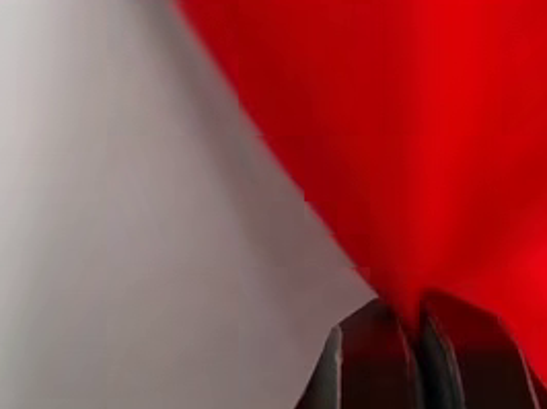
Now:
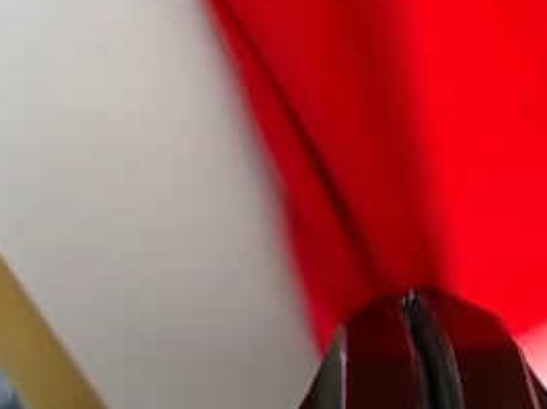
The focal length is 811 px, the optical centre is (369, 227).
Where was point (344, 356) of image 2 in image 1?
on the gripper
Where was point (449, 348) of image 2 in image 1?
on the gripper
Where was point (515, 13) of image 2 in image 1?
out of view
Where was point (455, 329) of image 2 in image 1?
on the gripper
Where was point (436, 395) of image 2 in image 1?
on the gripper
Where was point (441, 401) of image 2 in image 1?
on the gripper
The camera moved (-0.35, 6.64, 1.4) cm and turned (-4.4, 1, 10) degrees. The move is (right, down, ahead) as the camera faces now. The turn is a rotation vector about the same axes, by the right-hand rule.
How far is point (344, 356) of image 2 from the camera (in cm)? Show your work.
In image 1: it moves with the camera, so can't triangulate
Depth ~ 7.5 cm
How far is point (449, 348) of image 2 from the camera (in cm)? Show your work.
In image 1: it moves with the camera, so can't triangulate
Depth ~ 7.5 cm
